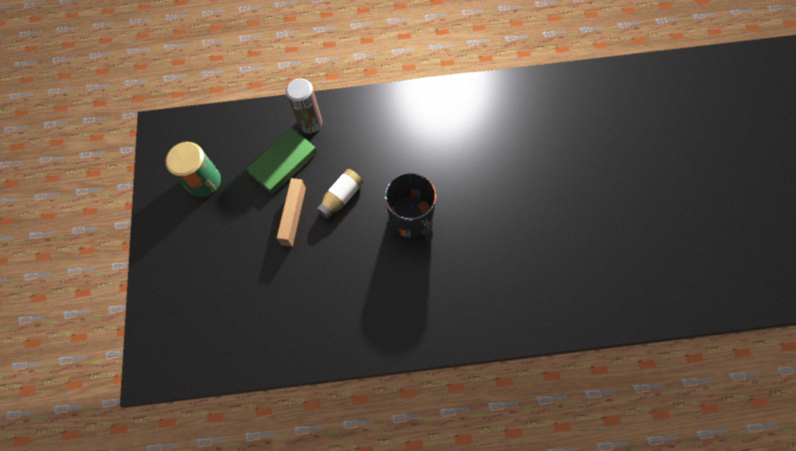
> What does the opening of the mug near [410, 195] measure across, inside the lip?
approx. 9.2 cm
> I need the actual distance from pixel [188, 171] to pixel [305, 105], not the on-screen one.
approx. 26.1 cm
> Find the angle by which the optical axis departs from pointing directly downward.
approx. 21°
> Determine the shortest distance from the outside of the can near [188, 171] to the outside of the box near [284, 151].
approx. 6.1 cm
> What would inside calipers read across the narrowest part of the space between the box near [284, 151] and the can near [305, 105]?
approx. 1.4 cm
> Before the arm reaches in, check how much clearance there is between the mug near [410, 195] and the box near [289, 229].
approx. 18.3 cm
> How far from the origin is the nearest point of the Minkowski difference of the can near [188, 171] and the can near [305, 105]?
approx. 19.7 cm
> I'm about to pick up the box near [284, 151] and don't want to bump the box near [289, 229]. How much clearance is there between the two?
approx. 2.3 cm
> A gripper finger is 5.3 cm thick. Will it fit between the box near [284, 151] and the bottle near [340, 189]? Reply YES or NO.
YES
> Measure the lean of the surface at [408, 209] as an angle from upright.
approx. 90°
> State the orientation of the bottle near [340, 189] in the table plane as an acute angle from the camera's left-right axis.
approx. 52°
